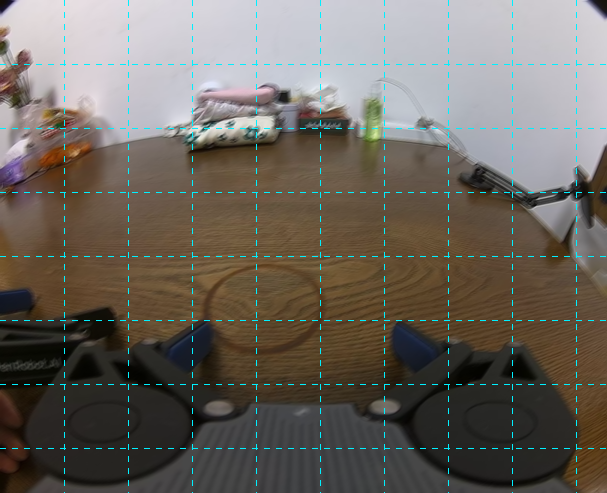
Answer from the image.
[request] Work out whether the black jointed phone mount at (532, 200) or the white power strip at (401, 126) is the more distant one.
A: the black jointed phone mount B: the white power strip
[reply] B
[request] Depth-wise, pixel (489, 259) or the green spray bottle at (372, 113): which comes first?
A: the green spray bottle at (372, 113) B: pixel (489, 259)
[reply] B
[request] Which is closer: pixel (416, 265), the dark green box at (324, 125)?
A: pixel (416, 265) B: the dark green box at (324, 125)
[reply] A
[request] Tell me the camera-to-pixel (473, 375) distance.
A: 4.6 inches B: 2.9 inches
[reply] B
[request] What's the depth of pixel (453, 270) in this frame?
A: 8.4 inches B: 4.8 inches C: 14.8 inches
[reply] A
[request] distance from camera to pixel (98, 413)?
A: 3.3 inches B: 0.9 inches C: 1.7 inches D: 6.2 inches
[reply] C
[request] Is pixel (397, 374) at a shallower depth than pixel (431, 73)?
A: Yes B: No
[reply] A
